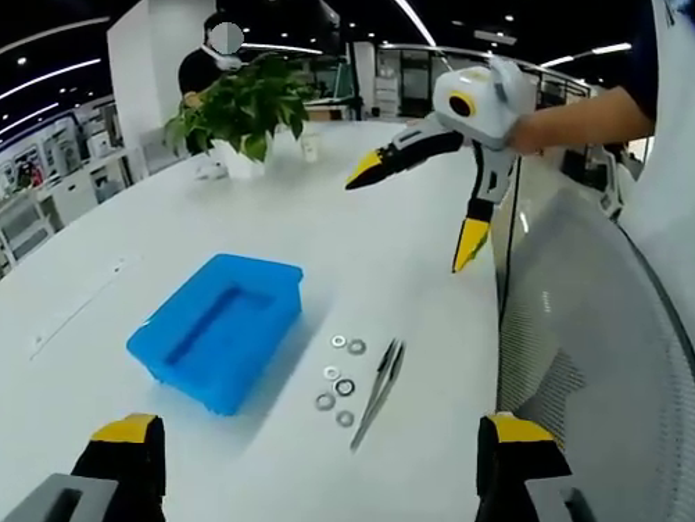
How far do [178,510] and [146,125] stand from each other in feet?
11.03

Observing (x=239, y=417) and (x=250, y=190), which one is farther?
(x=250, y=190)

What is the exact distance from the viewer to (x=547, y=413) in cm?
19.4

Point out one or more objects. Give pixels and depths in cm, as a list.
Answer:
- container (218,329): 29.6 cm

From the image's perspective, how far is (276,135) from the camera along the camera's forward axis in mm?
1369

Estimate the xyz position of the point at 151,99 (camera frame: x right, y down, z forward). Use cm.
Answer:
(-187.7, -169.7, 211.6)

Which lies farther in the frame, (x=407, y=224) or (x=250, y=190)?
(x=250, y=190)

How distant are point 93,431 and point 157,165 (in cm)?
248.8

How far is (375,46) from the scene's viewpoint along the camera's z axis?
204.76 inches

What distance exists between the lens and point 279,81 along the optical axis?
2.020 feet

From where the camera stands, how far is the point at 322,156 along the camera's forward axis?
0.92 metres

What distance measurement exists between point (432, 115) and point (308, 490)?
0.36m

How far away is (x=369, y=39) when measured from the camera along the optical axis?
5056 millimetres

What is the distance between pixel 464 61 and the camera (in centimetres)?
473.8

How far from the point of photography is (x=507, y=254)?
0.40 metres

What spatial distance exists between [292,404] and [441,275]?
25.5cm

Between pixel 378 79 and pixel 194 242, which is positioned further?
pixel 378 79

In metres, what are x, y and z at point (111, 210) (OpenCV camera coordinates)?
(-0.723, -0.181, 0.685)
